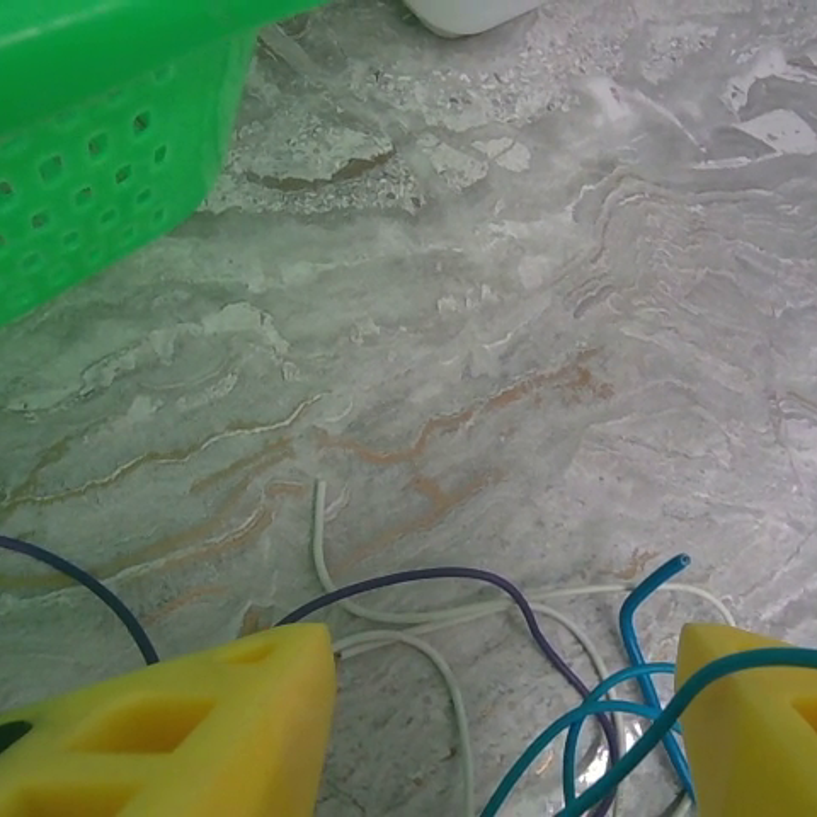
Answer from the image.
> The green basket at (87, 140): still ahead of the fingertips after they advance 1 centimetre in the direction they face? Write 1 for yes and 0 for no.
1
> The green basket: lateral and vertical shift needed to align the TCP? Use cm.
left 5.8 and up 6.6
